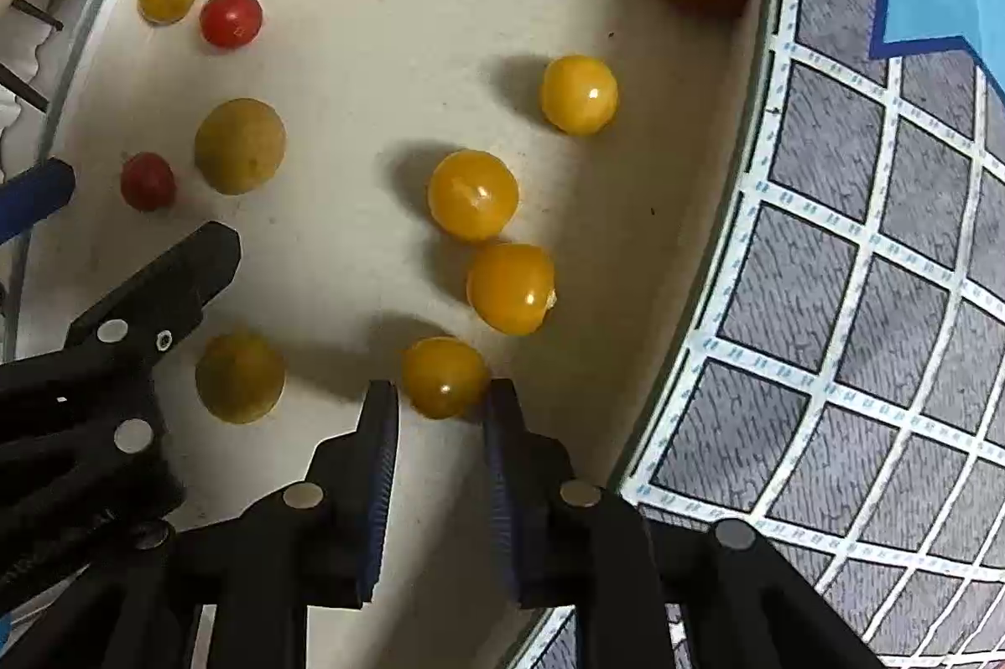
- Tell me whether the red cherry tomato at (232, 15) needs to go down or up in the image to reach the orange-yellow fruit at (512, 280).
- down
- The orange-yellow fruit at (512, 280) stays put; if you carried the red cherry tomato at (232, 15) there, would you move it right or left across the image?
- right
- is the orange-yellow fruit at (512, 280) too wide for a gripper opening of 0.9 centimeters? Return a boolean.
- true
